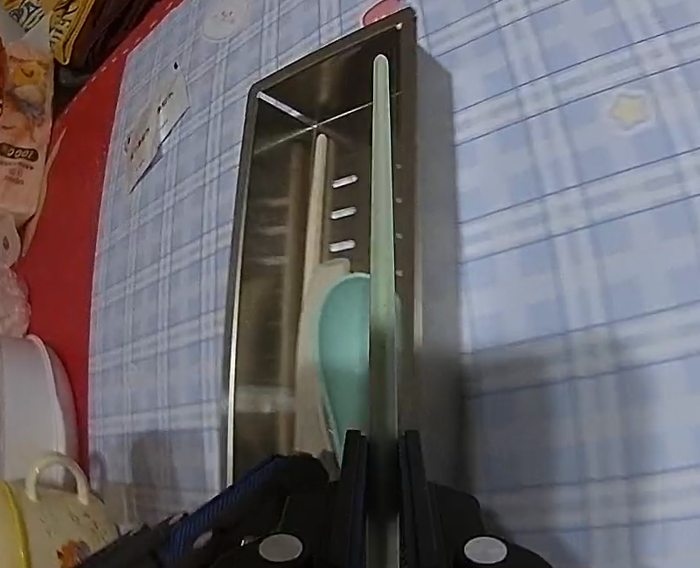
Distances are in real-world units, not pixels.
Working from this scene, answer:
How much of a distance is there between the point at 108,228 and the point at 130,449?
18.9 centimetres

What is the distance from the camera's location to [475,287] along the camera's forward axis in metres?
0.195

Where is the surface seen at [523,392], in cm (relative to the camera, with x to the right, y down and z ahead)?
(5.9, 3.7, 17.5)

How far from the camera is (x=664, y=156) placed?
15.6 cm

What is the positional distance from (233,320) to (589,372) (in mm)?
140

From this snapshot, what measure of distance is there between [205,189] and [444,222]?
0.623 feet

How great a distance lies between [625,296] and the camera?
15.8 centimetres

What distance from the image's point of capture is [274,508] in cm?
15.6

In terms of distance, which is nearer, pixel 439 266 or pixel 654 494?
pixel 654 494

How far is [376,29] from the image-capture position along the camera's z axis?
0.200 metres

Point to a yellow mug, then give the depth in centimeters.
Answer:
(51, 522), 28.9 centimeters

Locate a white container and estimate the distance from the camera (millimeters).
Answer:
(16, 399), 354 millimeters

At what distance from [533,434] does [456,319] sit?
0.165 ft

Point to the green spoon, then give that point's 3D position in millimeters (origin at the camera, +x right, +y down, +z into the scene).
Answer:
(348, 346), at (-1, 22, 191)

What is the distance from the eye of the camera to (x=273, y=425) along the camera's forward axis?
21.8cm

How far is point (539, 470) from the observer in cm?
16.5

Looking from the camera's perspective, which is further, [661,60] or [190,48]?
[190,48]

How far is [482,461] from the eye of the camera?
17.9 cm

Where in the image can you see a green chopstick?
[380, 250]

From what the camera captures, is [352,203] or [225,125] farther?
[225,125]

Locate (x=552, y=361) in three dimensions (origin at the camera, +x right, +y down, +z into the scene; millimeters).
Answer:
(68, 26, 171)
